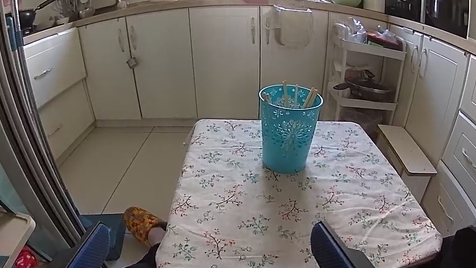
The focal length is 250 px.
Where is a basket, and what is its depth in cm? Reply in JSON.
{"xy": [288, 129], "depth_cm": 45.1}
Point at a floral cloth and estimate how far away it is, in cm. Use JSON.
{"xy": [241, 221], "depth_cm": 41.7}
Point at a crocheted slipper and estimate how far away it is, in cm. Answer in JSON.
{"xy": [139, 221], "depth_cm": 82.7}
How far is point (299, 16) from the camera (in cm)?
98.0
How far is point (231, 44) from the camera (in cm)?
123.8
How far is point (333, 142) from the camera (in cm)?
60.2
